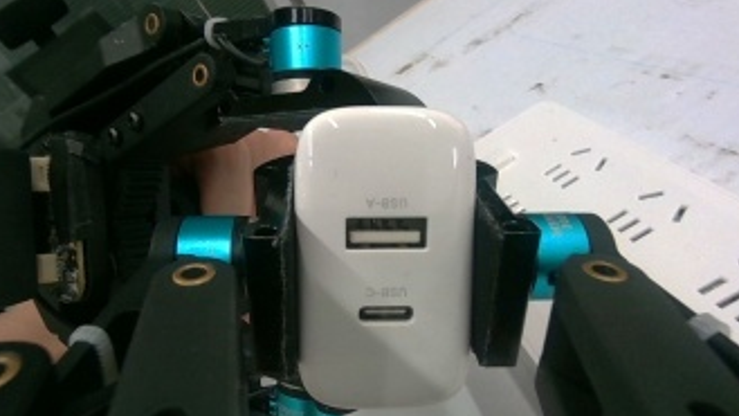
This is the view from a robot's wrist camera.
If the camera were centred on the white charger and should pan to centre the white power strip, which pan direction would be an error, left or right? Left.
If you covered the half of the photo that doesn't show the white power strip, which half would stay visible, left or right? Right.
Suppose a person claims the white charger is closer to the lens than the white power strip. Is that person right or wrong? Right.
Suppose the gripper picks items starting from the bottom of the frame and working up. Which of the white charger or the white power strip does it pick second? The white charger.
